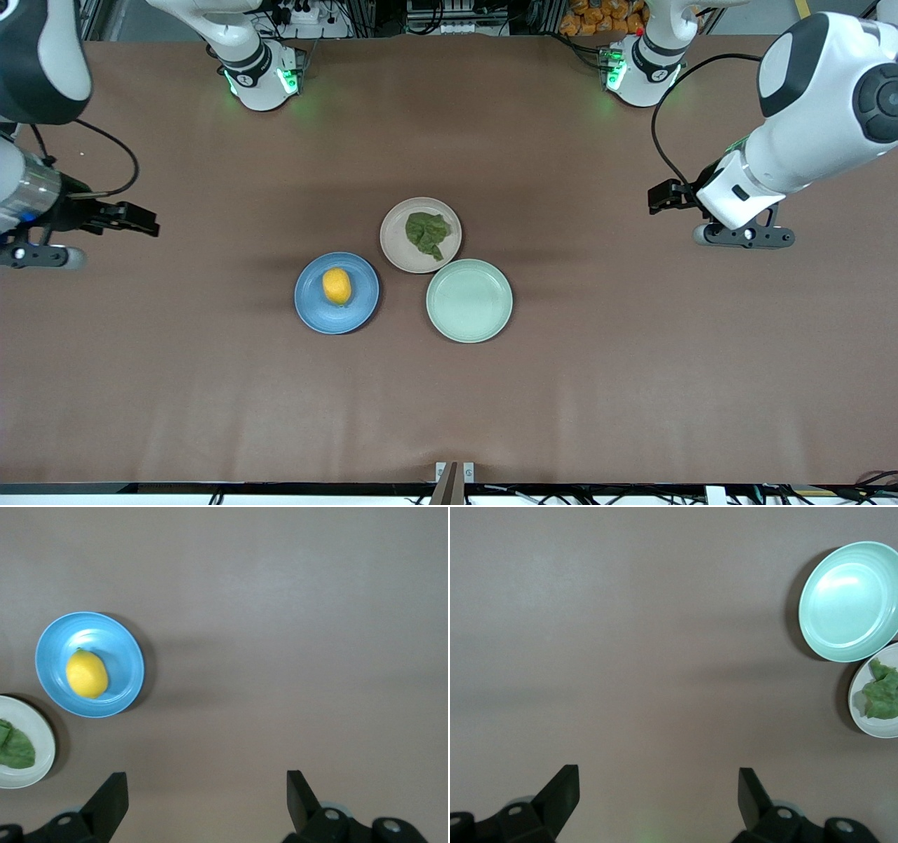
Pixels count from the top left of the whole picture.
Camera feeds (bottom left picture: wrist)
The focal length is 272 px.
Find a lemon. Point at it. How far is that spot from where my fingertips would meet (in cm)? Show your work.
Where the fingertips would meet: pixel (207, 774), depth ~ 16.4 cm
Lemon: pixel (86, 674), depth ~ 45.8 cm
Ahead = object depth - fingertip depth = 45.8 - 16.4 = 29.4 cm
Right of the fingertips ~ -22.5 cm
Down from the fingertips ~ -6.3 cm
Straight-line distance = sqrt(ahead**2 + right**2 + down**2) = sqrt(29.4**2 + (-22.5)**2 + (-6.3)**2) = 37.6 cm
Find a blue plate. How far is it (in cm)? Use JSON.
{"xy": [119, 647], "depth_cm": 50.3}
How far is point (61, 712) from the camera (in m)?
0.54
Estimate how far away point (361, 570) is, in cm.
47.5
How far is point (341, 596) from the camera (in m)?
0.48
